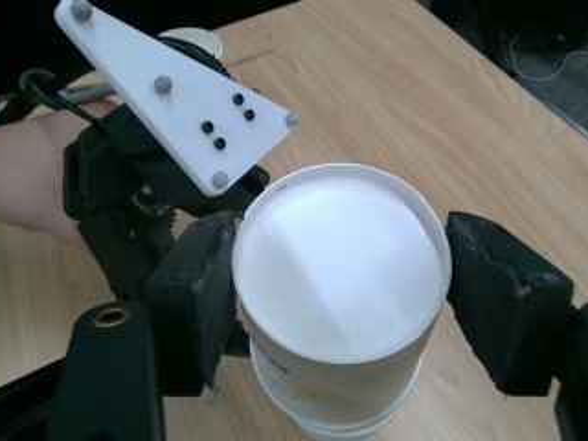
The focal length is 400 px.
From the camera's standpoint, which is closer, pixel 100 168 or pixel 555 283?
pixel 555 283

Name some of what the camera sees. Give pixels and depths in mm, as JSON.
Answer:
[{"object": "top cup", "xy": [342, 267], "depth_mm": 92}]

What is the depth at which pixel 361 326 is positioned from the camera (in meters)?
0.09

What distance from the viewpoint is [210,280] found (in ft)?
0.25

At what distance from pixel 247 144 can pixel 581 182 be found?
1.094ft

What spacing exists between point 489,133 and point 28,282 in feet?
1.42

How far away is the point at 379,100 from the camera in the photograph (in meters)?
0.41

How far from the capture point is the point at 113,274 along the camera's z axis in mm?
179

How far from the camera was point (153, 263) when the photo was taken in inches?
7.33

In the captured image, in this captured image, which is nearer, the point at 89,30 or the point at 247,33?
the point at 89,30

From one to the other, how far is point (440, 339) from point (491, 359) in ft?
0.73

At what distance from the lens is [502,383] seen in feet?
0.25

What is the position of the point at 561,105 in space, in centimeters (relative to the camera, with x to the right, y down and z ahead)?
(88.3, -37.9, 127.9)

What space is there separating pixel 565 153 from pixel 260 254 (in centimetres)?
38.1

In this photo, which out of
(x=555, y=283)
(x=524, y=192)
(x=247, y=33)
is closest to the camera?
(x=555, y=283)

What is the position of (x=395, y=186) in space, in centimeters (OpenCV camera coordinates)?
(2.6, -0.9, 10.2)

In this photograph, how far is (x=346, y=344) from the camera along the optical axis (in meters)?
0.08

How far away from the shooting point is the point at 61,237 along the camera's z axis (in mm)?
202
